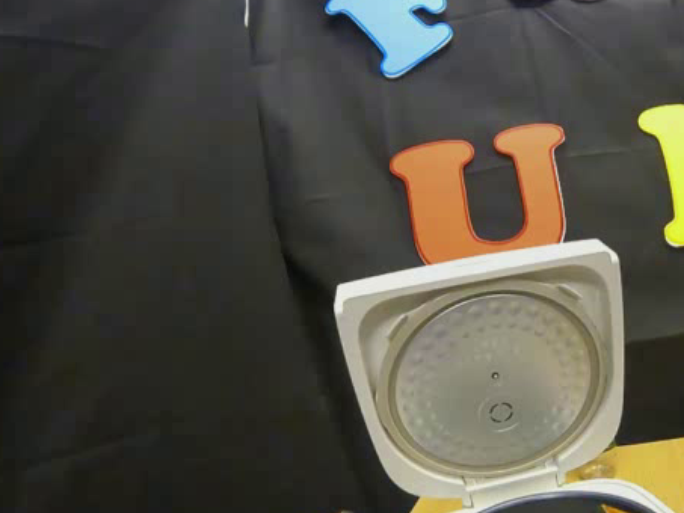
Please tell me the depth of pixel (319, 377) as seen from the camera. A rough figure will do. 88 centimeters
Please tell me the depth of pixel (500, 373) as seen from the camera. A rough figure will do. 35 centimeters
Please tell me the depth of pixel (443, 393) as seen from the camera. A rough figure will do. 36 centimeters
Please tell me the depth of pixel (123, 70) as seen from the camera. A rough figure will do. 72 centimeters
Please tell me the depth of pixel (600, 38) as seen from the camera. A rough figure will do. 69 centimeters
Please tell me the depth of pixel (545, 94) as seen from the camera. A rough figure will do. 74 centimeters
